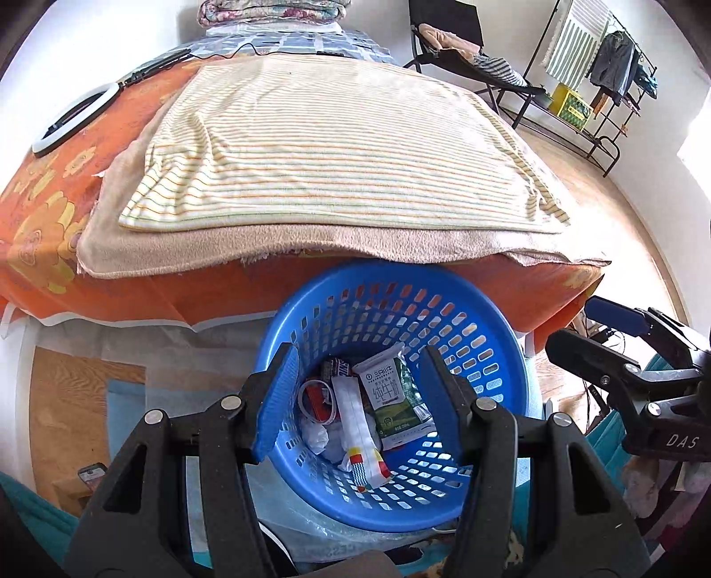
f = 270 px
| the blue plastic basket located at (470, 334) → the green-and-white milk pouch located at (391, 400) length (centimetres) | 15.7 |
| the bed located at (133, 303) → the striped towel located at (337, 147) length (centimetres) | 28.7 |
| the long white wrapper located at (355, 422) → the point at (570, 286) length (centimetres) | 35.7 |
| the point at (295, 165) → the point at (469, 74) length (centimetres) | 115.0 |
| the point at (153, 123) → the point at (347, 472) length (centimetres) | 54.0 |
